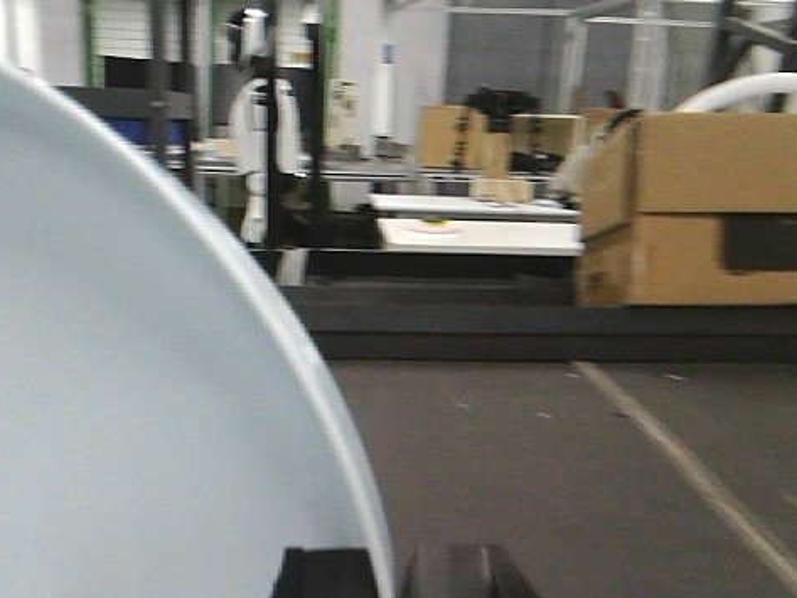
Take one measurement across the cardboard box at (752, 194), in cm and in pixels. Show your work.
Actual span ≈ 25.7 cm
Edges: (752, 113), (752, 304)
Span in pixels = 304 - 113 = 191 px
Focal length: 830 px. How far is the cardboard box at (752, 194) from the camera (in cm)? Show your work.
Distance = focal length * actual span / span in pixels = 830 * 25.7 / 191 = 111.7 cm
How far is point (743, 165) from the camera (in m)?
1.118
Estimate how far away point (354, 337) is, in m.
1.174
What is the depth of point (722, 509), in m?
0.792
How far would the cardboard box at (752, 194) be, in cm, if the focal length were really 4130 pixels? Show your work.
Distance = focal length * actual span / span in pixels = 4130 * 25.7 / 191 = 555.7 cm
